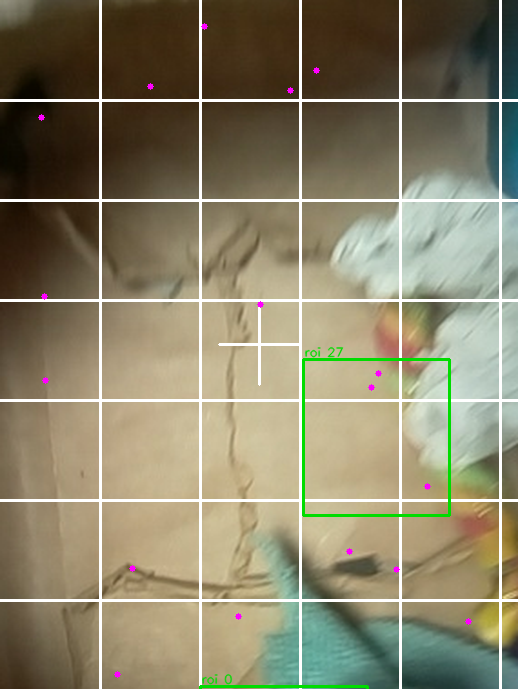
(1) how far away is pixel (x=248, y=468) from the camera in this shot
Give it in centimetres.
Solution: 18.5
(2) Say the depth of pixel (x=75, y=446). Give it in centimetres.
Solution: 19.6
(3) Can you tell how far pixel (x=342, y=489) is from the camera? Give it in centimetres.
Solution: 17.8
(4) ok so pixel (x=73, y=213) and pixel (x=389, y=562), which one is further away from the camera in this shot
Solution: pixel (x=73, y=213)
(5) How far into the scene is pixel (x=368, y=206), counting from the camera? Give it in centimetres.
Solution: 19.4
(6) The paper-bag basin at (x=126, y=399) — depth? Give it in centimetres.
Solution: 19.6
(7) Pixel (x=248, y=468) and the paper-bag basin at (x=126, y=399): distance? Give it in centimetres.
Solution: 4.5
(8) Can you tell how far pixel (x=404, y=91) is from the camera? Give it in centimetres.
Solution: 19.8
